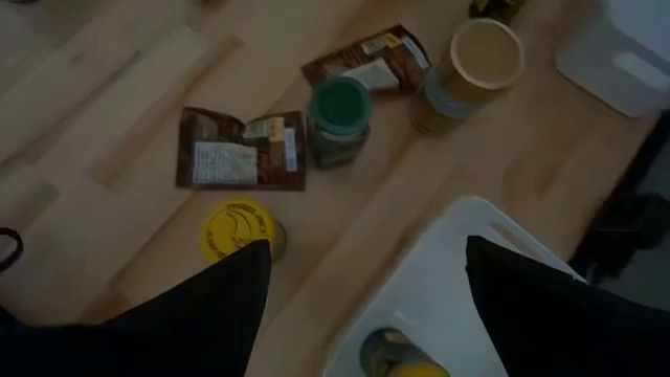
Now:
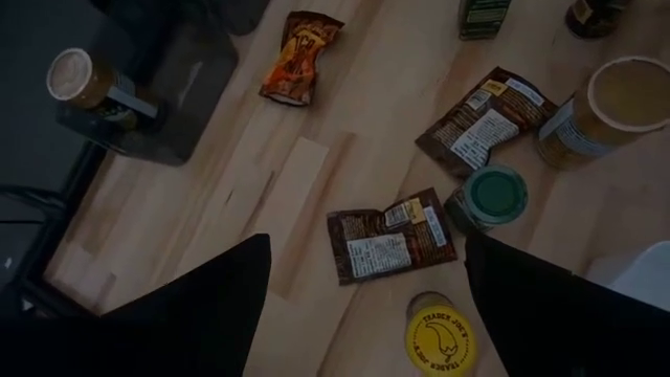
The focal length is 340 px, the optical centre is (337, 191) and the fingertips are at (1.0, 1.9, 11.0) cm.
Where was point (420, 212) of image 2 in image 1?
[280, 131]
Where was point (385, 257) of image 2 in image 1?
[231, 167]
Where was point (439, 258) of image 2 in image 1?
[286, 183]
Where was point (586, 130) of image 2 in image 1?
[445, 83]
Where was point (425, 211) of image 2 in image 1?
[286, 131]
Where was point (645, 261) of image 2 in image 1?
[451, 217]
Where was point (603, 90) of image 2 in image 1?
[465, 43]
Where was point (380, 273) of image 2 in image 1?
[221, 185]
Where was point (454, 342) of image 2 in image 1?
[250, 235]
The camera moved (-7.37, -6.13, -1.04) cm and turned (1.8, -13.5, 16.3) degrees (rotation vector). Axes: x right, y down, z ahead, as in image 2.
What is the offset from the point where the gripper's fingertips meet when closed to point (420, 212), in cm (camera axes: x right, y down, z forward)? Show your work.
In image 1: (280, 131)
Lens distortion: small
With the camera's turn undone = (280, 131) rotated by (-1.8, 13.5, -16.3) degrees = (347, 150)
Parallax in x = 347 - 420 = -73 px
Pixels from centre = 347 - 337 = 10 px
Depth = (focal length × move right - pixels from centre × move ahead) / parallax = (340 × (-7.37) - 10 × (-1.04)) / (-73) = (-2505.8 - (-10.4)) / (-73) = -2495.4 / (-73) = 34.2 cm
Right of the camera = (x - centre x) × depth / focal length = (420 - 337) × 34.2 / 340 = 8.3 cm
Down from the camera = (y - centre y) × depth / focal length = (212 - 191) × 34.2 / 340 = 2.1 cm
Offset = (right, down, depth) - fingertips = (8.3, 2.1, 34.2) - (1.0, 1.9, 11.0) = (7.3, 0.2, 23.2) cm
Between the fingers? no
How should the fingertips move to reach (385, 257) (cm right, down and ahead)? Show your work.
In image 1: (231, 167)
Lens distortion: small
With the camera's turn undone = (231, 167) rotated by (-1.8, 13.5, -16.3) degrees = (313, 197)
Parallax in x = 313 - 385 = -72 px
Pixels from centre = 313 - 337 = -24 px
Depth = (focal length × move right - pixels from centre × move ahead) / parallax = (340 × (-7.37) - (-24) × (-1.04)) / (-72) = (-2505.8 - 24.96) / (-72) = -2530.76 / (-72) = 35.1 cm
Right of the camera = (x - centre x) × depth / focal length = (385 - 337) × 35.1 / 340 = 5.0 cm
Down from the camera = (y - centre y) × depth / focal length = (257 - 191) × 35.1 / 340 = 6.8 cm
Offset = (right, down, depth) - fingertips = (5.0, 6.8, 35.1) - (1.0, 1.9, 11.0) = (4.0, 4.9, 24.1) cm
Between the fingers? no
